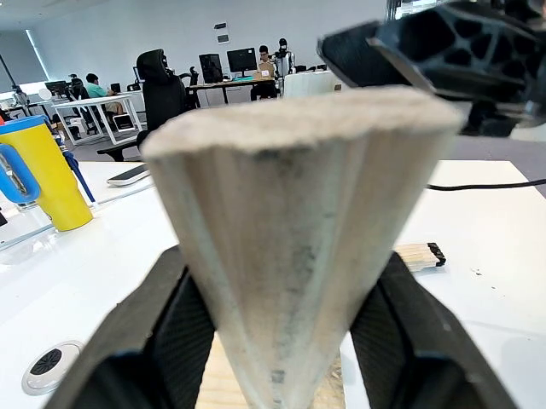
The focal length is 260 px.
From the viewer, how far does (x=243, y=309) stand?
6.5cm

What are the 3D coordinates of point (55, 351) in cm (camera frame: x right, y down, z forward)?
(-19.9, 11.5, 22.9)

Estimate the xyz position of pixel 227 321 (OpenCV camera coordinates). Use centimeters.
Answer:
(-1.4, 2.7, 7.1)

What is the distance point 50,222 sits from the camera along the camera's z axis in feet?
1.40

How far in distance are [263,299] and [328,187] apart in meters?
0.03

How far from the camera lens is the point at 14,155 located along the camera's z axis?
37.0 centimetres

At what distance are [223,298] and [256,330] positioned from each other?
0.01m

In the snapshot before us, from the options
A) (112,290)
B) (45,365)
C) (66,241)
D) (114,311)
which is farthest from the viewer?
(66,241)

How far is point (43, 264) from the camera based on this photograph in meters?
0.33

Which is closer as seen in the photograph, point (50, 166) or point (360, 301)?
point (360, 301)

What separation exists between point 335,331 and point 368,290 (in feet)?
0.06

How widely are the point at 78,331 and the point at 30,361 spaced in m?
0.04

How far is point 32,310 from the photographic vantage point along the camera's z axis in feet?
0.88

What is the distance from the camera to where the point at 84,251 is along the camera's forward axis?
1.159 ft

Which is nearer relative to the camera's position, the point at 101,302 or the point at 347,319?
the point at 347,319

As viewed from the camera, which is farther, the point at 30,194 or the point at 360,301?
the point at 30,194

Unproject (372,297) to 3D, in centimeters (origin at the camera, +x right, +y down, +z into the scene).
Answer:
(2.3, 1.8, 6.4)

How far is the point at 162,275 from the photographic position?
63 millimetres

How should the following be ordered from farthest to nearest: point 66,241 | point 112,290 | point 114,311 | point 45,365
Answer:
point 66,241
point 112,290
point 45,365
point 114,311

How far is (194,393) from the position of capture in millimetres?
69

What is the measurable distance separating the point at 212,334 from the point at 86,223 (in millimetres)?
449

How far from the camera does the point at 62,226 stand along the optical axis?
1.305 ft
